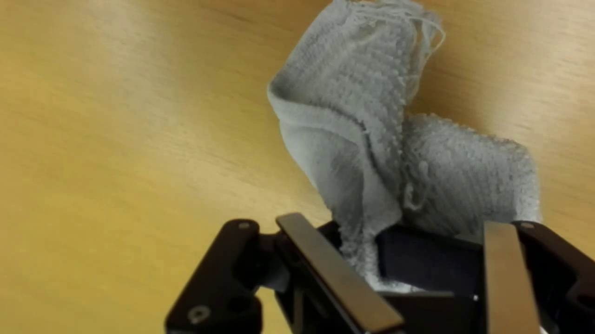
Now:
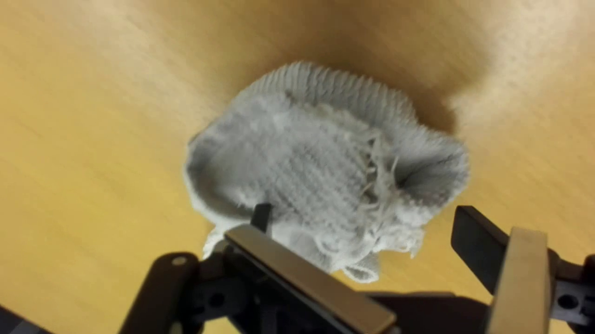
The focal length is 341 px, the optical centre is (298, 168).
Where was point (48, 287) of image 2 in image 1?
out of view
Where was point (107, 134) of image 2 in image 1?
hidden
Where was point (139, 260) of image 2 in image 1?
out of view
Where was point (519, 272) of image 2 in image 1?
on the gripper
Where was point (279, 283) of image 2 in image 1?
on the gripper
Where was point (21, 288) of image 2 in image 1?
out of view
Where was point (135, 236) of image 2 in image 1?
out of view
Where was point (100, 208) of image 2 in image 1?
out of view
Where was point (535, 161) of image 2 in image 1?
out of view
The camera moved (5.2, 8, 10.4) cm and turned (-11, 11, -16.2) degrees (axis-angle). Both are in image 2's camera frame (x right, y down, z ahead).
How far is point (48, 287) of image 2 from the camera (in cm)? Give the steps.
In image 1: out of view, so can't triangulate
Depth ~ 45.5 cm
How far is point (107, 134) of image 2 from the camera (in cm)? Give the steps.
In image 1: hidden, so can't triangulate
Depth ~ 27.7 cm
